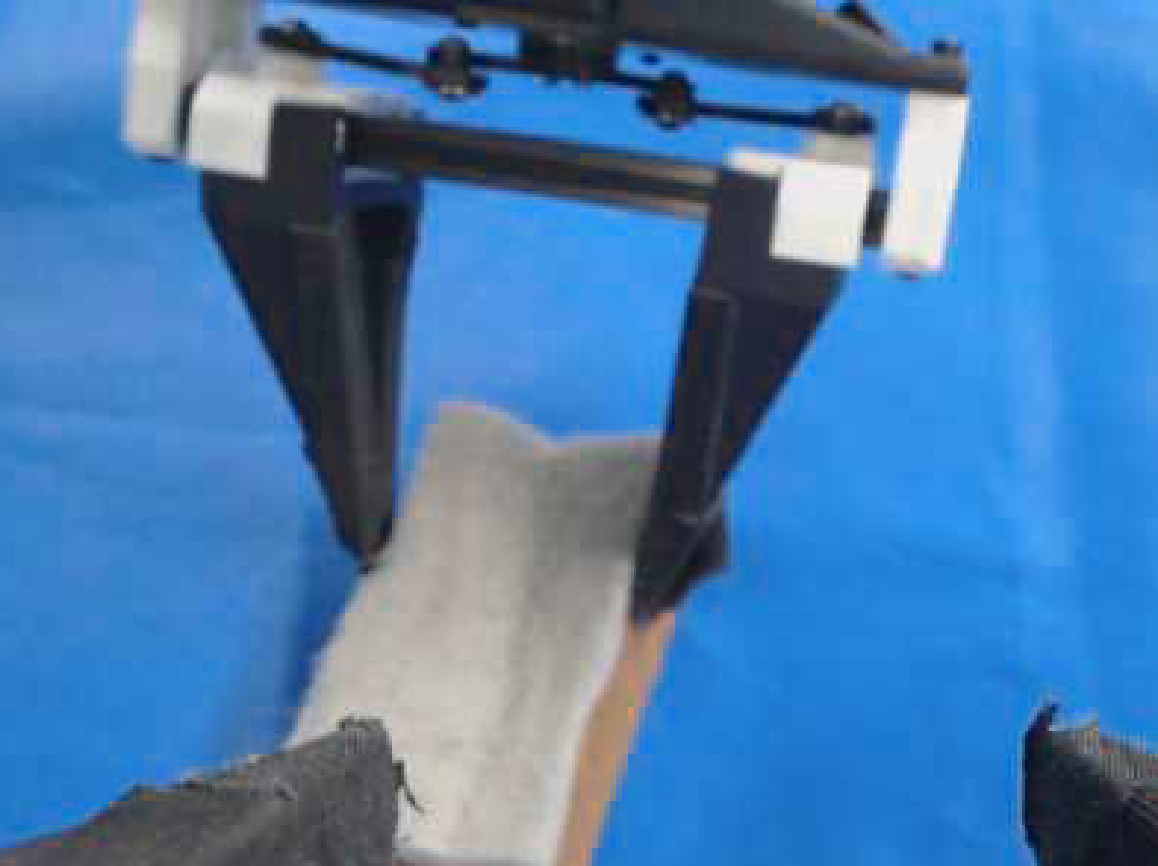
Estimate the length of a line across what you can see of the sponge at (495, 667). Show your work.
Real size ~ 6.0 cm
Edge pixels: (343, 616), (642, 718)
Size in pixels = sqrt((642 - 343)**2 + (718 - 616)**2) = 316 px
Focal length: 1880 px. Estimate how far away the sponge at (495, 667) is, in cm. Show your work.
Depth = focal length * real size / size in pixels = 1880 * 6.0 / 316 = 35.7 cm
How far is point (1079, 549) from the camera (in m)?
0.404
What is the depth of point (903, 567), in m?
0.398
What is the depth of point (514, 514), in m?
0.362
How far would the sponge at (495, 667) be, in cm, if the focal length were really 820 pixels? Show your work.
Depth = focal length * real size / size in pixels = 820 * 6.0 / 316 = 15.6 cm
